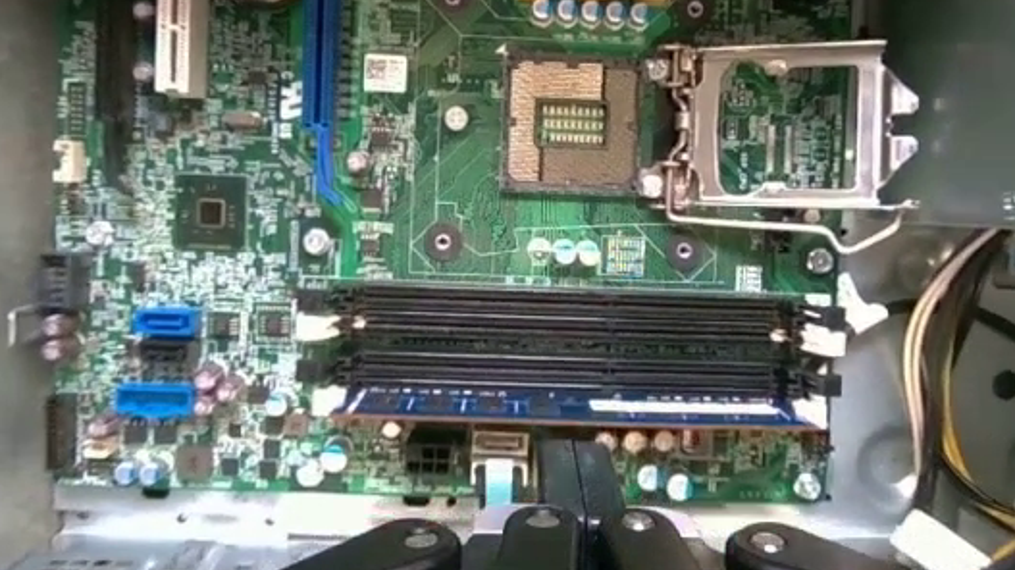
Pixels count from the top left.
Input: The open CPU socket at (576, 124) from the ram at (567, 405), distance? (in cm)
Output: Approx. 8.4 centimetres
Input: The open CPU socket less wide than 2 centimetres? Write 1 for yes and 0 for no.
Output: 0
Input: In this picture, how far from the camera is the ram? (in cm)
Output: Approx. 22.0 centimetres
